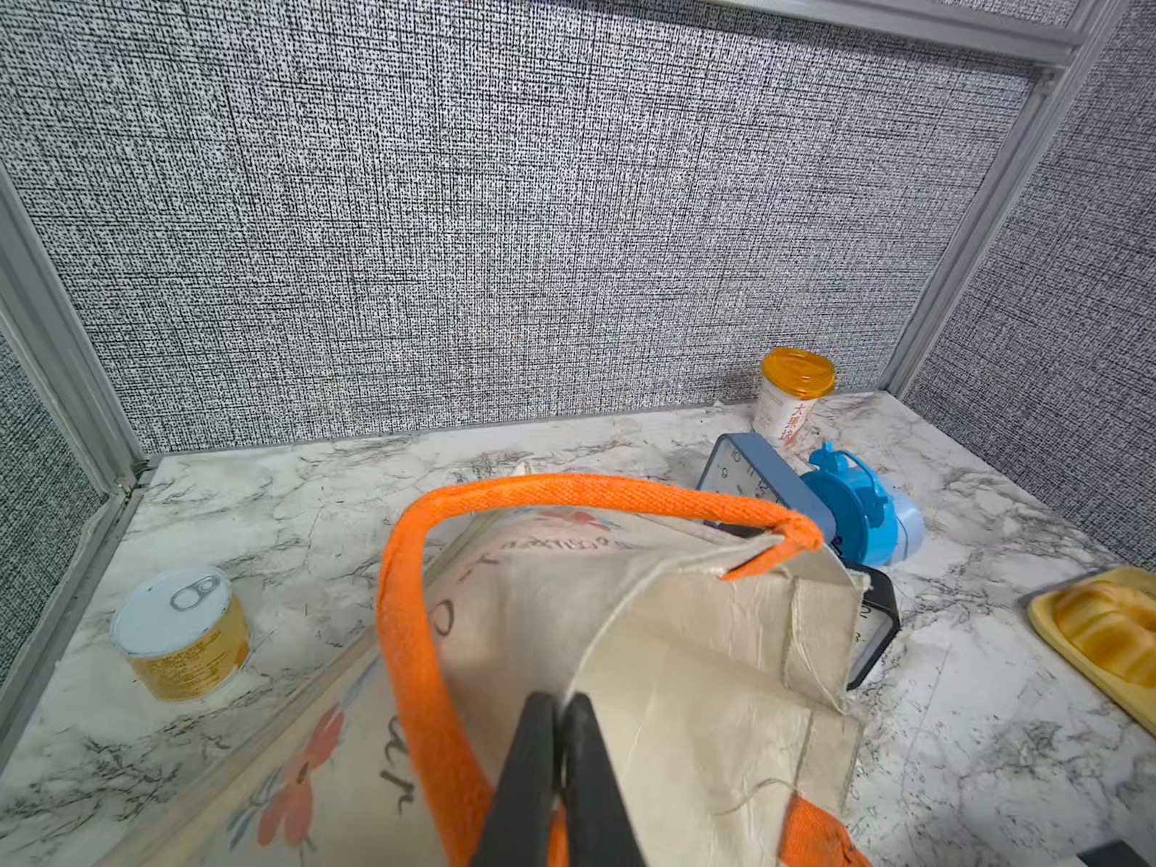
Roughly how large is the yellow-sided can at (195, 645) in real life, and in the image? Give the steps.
Physical size ≈ 9.1 cm
Edge pixels: (149, 580), (221, 682)
Size in pixels = √((221 − 149)² + (682 − 580)²) = 125 px
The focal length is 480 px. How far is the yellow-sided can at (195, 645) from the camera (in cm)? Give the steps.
Depth = focal length × physical size ÷ size in pixels = 480 × 9.1 ÷ 125 = 34.9 cm
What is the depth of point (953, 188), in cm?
71.6
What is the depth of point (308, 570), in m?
0.458
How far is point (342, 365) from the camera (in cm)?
59.5
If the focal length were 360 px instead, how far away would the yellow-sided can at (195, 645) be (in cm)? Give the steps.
Depth = focal length × physical size ÷ size in pixels = 360 × 9.1 ÷ 125 = 26.2 cm
